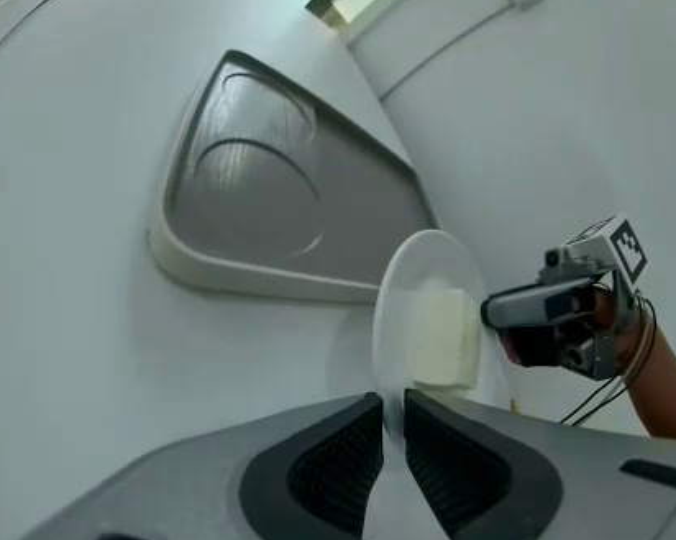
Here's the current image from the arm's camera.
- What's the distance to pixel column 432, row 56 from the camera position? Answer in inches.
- About 21.2 in.
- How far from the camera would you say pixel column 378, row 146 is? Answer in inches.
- About 12.4 in.
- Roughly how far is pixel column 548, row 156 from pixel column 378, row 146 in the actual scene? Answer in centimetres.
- About 41.7 cm.
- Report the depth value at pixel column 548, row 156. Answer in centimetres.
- About 39.4 cm.
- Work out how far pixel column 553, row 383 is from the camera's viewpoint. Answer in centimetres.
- About 40.4 cm.
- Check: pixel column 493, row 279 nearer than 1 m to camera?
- Yes.
